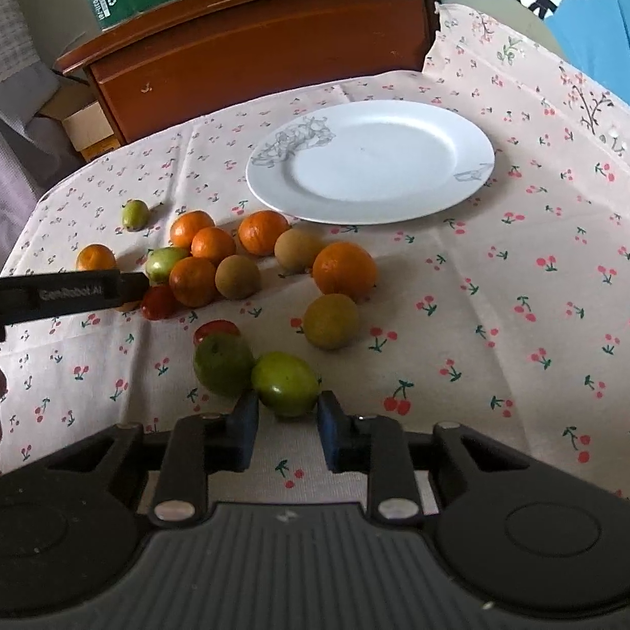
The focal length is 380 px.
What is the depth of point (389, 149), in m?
0.30
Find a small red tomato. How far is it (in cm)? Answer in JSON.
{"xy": [159, 304], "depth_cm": 23.2}
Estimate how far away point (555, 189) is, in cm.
22.9
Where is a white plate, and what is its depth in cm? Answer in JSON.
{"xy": [371, 161], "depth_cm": 29.6}
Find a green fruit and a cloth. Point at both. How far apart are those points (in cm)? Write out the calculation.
Green fruit: pixel (284, 380), depth ≈ 14.3 cm
Cloth: pixel (530, 313), depth ≈ 17.7 cm
Gap across the image ≈ 13.6 cm
Depth gap = 17.7 - 14.3 = 3.4 cm
Total distance = √(gap across the image² + depth gap²) = √(13.6² + 3.4²) = 14.0 cm
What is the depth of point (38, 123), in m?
0.51
